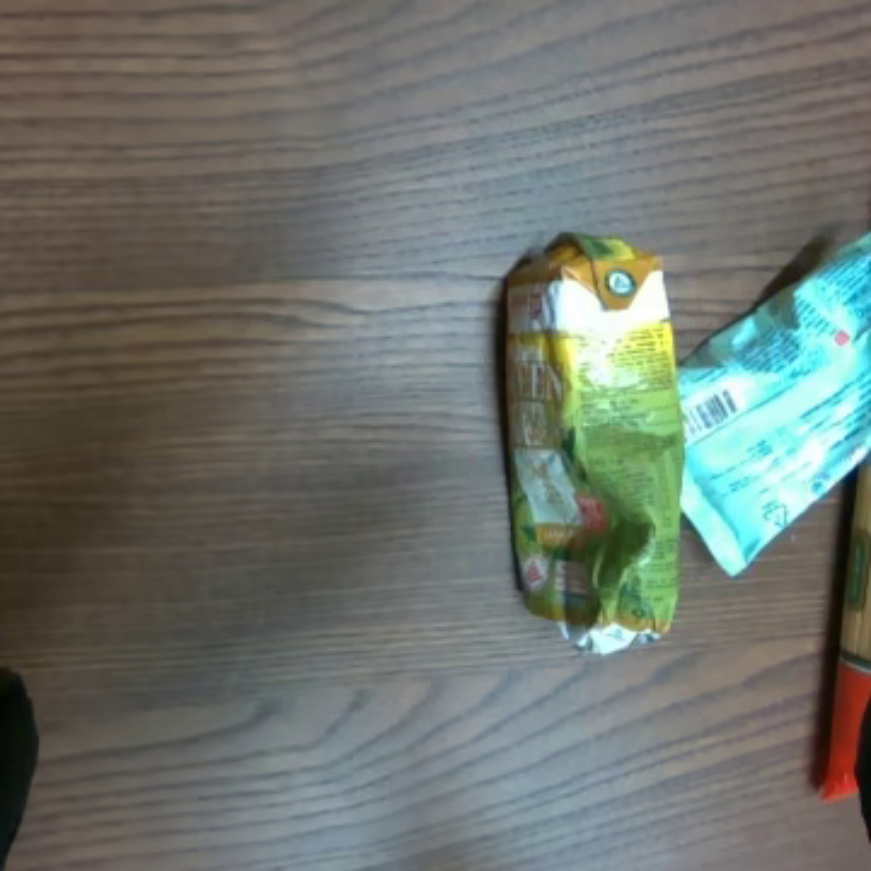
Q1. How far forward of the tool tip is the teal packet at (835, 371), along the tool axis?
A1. 202 millimeters

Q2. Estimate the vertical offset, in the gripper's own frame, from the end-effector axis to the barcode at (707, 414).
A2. Down by 51 millimeters

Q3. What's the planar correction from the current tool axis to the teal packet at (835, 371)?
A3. Right by 149 millimeters; down by 34 millimeters

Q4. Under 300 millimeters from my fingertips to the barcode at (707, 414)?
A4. Yes

